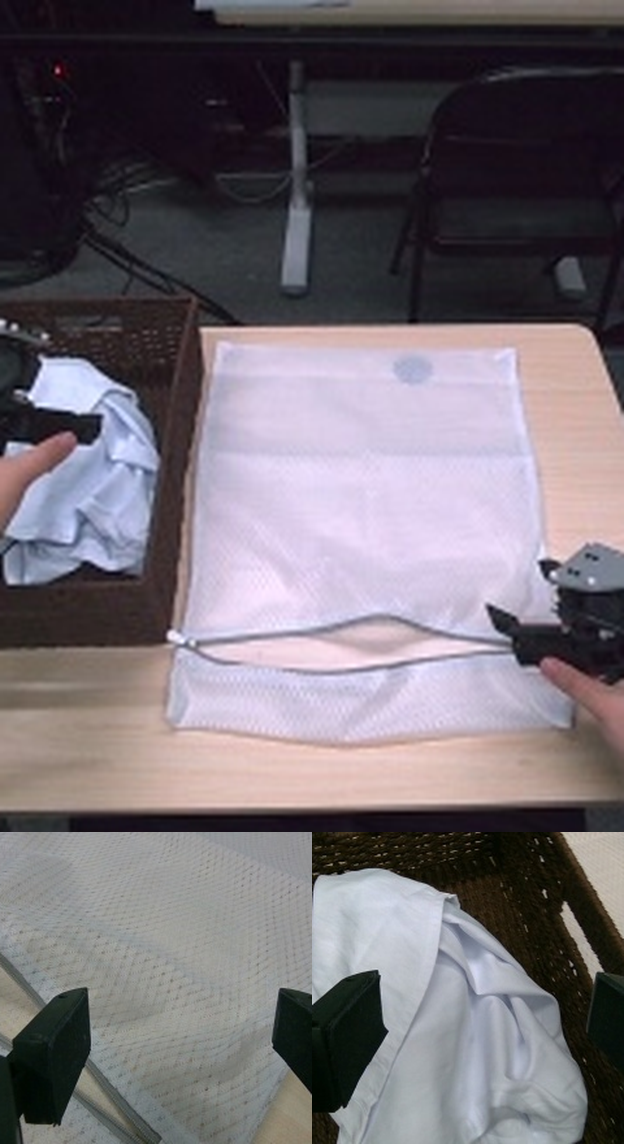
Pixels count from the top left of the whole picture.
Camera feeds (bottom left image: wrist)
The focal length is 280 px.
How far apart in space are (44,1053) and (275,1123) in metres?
0.115

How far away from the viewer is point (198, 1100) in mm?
134

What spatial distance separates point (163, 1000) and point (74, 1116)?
0.076 meters

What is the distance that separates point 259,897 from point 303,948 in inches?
2.33

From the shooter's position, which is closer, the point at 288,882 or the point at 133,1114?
the point at 133,1114

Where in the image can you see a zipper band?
(25, 983)

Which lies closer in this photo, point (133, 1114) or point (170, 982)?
point (133, 1114)

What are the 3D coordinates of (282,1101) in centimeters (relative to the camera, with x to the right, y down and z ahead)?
(6.2, 5.5, 13.7)

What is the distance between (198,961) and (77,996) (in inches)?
4.50

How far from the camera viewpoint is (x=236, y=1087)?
0.138 metres

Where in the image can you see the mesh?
(194, 949)

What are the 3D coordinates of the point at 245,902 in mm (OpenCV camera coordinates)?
(71, -68, 225)

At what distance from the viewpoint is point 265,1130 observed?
129 mm

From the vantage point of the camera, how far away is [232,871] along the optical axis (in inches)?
9.54

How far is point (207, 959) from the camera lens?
0.190m

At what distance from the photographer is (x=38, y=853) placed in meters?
0.228

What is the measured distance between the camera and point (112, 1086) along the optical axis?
5.39 inches

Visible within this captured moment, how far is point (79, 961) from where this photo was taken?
158mm
